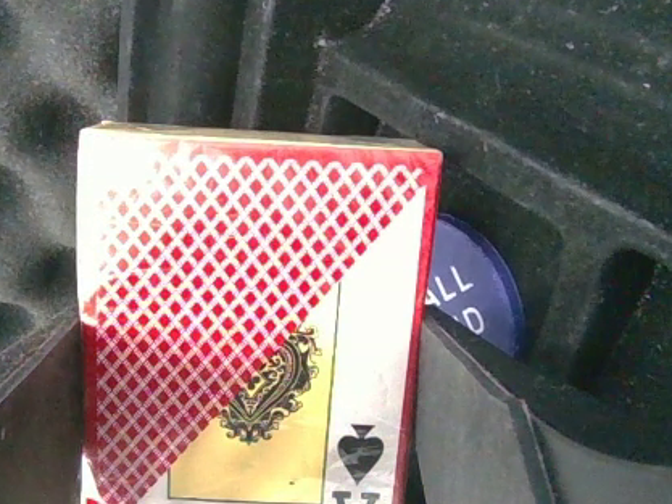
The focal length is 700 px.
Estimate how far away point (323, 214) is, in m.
0.125
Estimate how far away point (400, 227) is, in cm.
12.5
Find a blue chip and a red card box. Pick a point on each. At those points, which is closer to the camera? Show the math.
Blue chip: at (472, 284), depth ~ 15.1 cm
Red card box: at (255, 347), depth ~ 13.0 cm
Depths: 13.0 < 15.1
Closer to the camera: red card box
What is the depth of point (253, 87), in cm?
16.0
